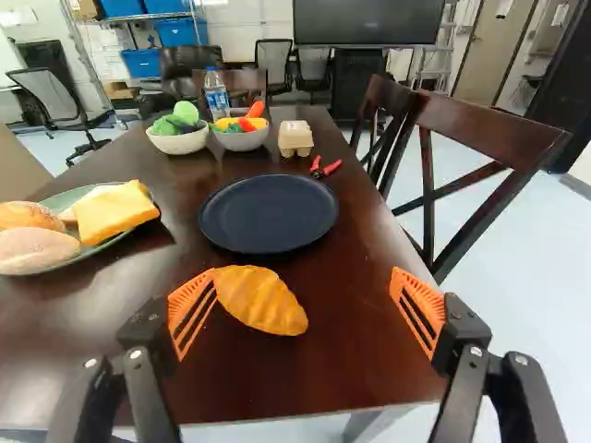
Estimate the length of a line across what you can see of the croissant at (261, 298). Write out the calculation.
Physical size ≈ 6.4 cm
Edges: (252, 326), (270, 271)
Size in pixels = sqrt((270 - 252)^2 + (326 - 271)^2) = 58 px
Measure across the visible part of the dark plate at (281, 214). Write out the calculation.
Physical size ≈ 25.6 cm
Edges: (199, 214), (337, 214)
Size in pixels = 337 - 199 = 138 px
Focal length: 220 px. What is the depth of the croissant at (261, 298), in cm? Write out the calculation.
Distance = focal length * physical size / size in pixels = 220 * 6.4 / 58 = 24.3 cm
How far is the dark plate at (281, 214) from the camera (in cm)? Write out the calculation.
Distance = focal length * physical size / size in pixels = 220 * 25.6 / 138 = 40.8 cm
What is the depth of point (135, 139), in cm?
74.2
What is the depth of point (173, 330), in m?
0.12
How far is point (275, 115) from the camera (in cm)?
100.1
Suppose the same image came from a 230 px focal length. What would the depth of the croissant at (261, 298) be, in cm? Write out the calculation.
Distance = focal length * physical size / size in pixels = 230 * 6.4 / 58 = 25.4 cm
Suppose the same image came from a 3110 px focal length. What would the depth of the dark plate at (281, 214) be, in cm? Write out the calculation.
Distance = focal length * physical size / size in pixels = 3110 * 25.6 / 138 = 576.9 cm
